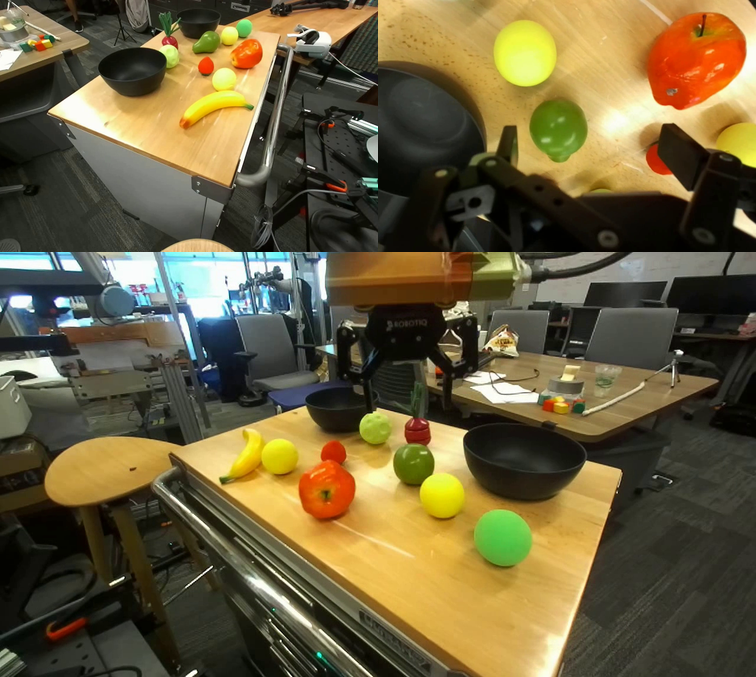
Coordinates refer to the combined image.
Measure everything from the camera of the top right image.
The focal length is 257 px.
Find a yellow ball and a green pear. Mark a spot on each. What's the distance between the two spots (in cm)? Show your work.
Yellow ball: at (525, 53), depth ≈ 20.5 cm
Green pear: at (558, 130), depth ≈ 25.4 cm
Offset in the image plane ≈ 6.7 cm
Depth offset = 25.4 - 20.5 = 4.9 cm
Total distance = sqrt(offset in the image plane^2 + depth offset^2) = sqrt(6.7^2 + 4.9^2) = 8.3 cm
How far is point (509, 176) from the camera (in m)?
0.102
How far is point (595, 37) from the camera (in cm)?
25.9
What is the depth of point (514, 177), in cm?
9.9
